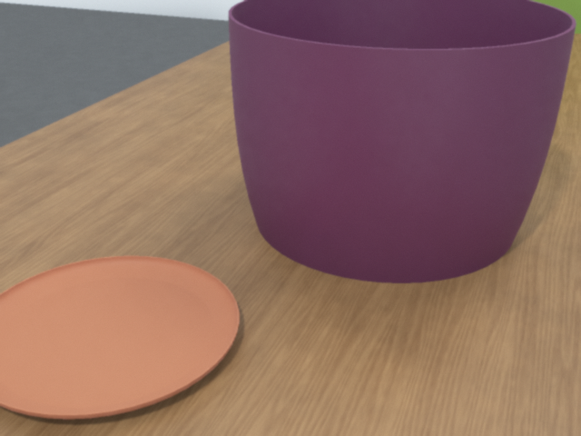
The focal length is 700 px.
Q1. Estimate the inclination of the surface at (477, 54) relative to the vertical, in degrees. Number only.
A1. 1

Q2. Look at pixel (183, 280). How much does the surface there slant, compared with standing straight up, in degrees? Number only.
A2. 73

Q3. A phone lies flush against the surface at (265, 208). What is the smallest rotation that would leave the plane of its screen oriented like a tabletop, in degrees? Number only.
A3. 79

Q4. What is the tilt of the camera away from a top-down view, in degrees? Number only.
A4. 64

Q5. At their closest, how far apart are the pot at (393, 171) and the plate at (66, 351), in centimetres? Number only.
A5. 6.5

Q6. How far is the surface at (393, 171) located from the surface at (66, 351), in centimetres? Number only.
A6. 23.1

